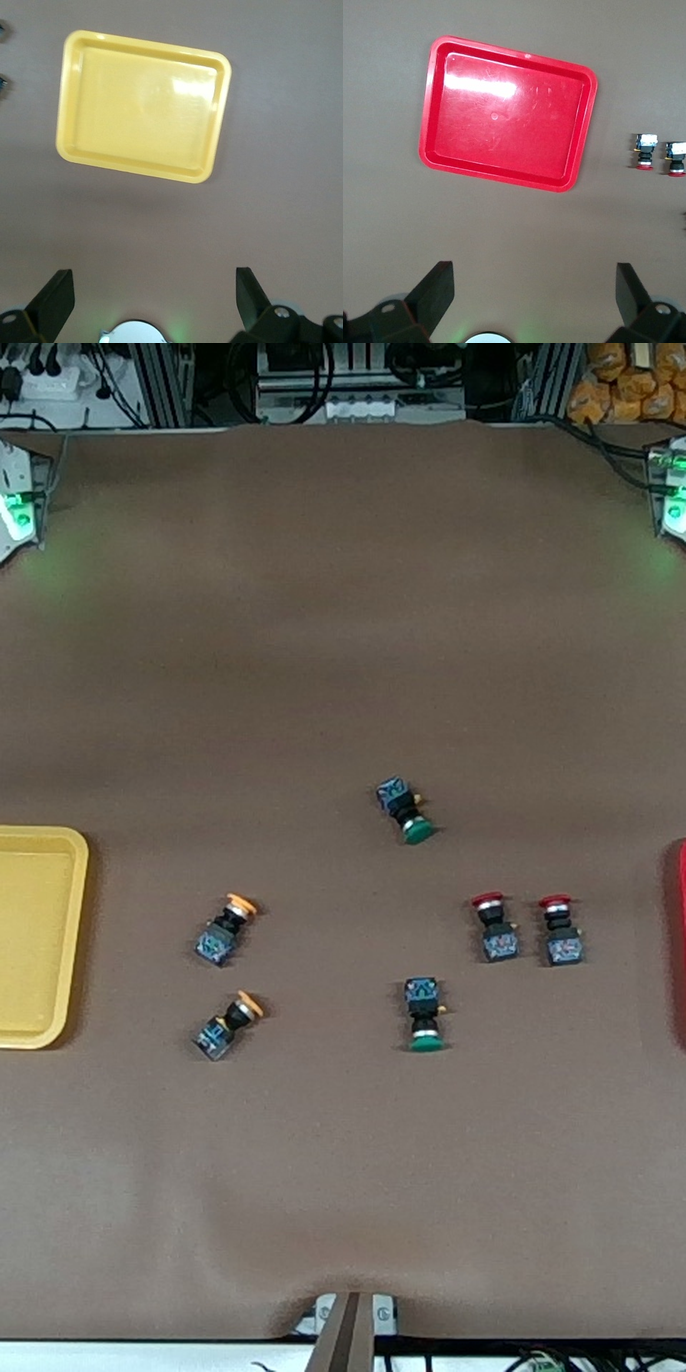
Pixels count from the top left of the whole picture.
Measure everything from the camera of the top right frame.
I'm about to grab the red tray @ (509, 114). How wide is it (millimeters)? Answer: 335 mm
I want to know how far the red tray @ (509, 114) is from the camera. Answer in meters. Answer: 0.588 m
